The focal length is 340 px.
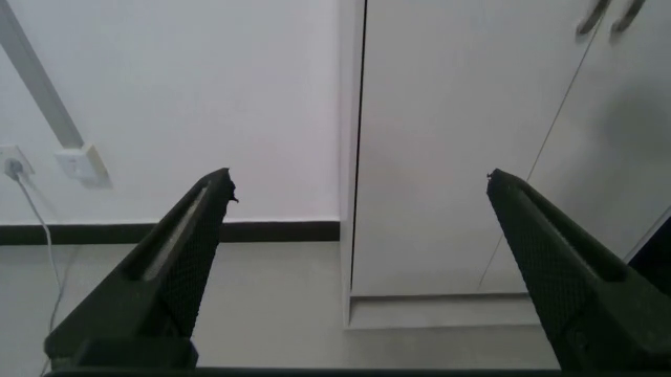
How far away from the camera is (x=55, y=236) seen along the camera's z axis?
0.787 meters

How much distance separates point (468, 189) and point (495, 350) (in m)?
0.411

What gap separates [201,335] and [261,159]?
0.366 metres

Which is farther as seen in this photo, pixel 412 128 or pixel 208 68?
pixel 208 68

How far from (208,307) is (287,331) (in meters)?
0.177

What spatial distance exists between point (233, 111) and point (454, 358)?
24.71 inches

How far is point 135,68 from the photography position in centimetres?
57.1

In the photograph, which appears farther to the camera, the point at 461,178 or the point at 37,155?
the point at 37,155

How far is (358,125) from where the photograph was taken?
0.374 meters

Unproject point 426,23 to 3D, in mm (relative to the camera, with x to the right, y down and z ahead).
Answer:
(85, -155, 310)

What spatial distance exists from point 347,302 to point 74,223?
0.652m

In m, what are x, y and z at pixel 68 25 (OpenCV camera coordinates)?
(-0.415, -0.261, 0.528)

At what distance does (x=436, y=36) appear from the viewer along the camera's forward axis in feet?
1.044

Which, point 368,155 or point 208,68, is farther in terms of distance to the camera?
point 208,68

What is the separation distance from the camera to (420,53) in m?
0.327

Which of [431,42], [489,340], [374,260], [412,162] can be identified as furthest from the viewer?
[489,340]

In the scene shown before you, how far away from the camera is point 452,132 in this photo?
0.386 m

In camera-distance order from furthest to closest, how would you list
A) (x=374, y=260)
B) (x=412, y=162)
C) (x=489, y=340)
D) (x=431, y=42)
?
(x=489, y=340) → (x=374, y=260) → (x=412, y=162) → (x=431, y=42)

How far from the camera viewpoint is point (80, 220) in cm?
76.9

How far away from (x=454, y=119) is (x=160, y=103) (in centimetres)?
50.8

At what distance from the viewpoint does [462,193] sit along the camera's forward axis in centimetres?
44.6

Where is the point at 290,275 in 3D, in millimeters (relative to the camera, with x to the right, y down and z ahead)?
(-95, 187, 760)

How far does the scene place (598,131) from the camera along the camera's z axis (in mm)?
396
